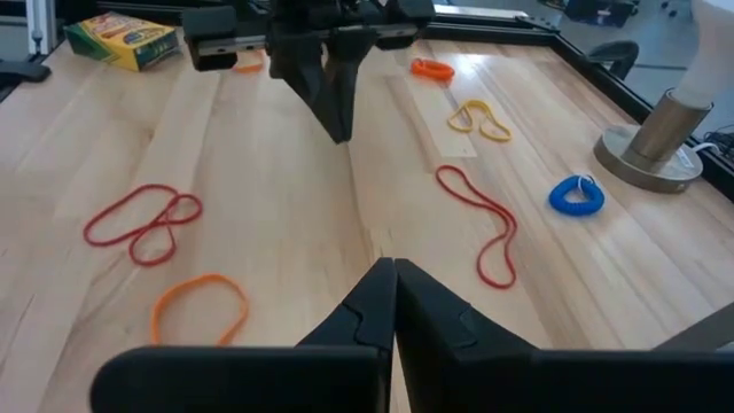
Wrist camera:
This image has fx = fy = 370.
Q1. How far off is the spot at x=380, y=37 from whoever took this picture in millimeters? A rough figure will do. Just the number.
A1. 295

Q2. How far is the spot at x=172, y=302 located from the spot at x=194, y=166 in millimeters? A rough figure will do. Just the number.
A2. 135

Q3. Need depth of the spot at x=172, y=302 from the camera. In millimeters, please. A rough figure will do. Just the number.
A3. 234

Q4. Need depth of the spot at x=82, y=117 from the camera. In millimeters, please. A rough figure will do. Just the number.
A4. 357

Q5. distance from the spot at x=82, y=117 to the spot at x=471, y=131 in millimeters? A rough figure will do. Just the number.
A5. 401

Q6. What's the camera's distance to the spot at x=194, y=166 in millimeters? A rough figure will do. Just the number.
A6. 325

